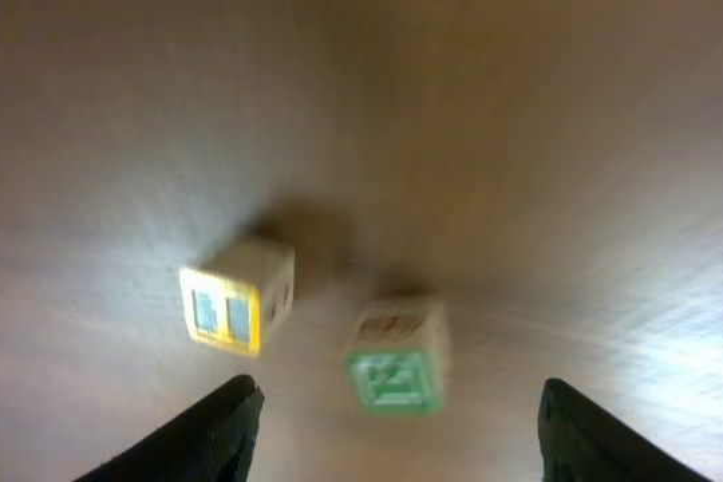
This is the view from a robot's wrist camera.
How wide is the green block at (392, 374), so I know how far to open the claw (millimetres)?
Best guess: 28 millimetres.
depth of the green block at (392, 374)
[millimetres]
The depth is 151 millimetres.
